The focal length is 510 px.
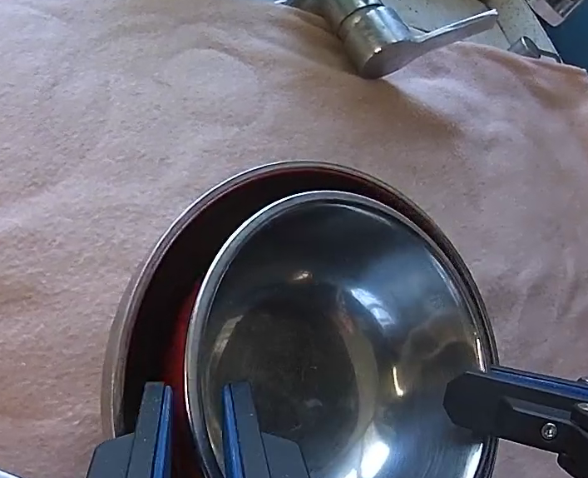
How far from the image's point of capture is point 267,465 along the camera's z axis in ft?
0.284

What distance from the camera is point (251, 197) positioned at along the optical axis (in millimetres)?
145

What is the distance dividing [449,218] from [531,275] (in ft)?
0.272

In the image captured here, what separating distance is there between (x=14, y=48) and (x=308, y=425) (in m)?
0.210

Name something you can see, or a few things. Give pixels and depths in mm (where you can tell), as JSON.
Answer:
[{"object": "larger steel bowl", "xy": [125, 328]}, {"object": "faucet", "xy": [374, 20], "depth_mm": 285}]

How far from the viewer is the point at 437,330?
0.174 m

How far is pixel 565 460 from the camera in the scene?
124 millimetres

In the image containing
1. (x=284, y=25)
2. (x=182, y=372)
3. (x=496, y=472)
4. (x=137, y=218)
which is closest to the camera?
(x=182, y=372)

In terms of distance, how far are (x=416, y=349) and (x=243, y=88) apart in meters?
0.160

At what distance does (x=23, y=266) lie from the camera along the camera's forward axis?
170 millimetres

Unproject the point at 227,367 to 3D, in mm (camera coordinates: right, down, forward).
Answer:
(-19, 39, 149)

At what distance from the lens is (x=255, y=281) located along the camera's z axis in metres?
0.158

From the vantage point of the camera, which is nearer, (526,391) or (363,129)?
(526,391)

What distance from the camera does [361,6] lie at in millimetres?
288

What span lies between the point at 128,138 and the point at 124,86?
0.031 meters

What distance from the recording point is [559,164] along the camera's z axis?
0.411 meters

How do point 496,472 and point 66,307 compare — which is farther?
point 496,472

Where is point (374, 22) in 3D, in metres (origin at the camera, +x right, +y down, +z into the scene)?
(0.052, -0.128, 0.285)
